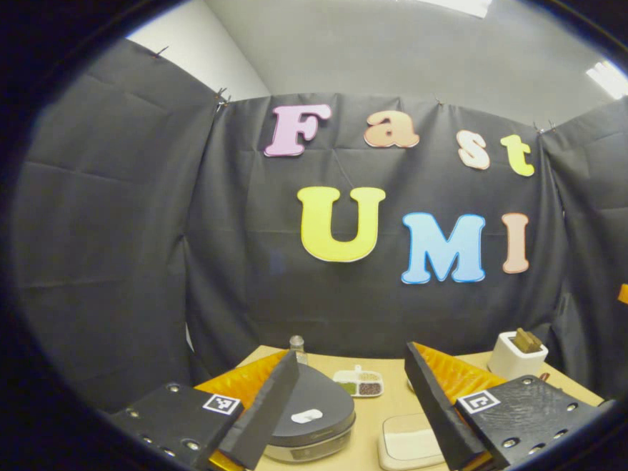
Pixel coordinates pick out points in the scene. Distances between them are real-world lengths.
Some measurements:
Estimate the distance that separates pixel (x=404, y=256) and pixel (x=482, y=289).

About 42.1 cm

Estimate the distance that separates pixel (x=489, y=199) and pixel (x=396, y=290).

About 63.7 cm

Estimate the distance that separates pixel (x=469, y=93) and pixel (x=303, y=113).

About 213.1 cm

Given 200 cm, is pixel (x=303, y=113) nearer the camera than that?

Yes

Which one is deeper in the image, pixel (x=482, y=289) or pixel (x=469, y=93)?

Pixel (x=469, y=93)

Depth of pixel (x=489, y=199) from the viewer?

About 79.3 cm

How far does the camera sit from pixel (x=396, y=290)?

About 84.9 cm

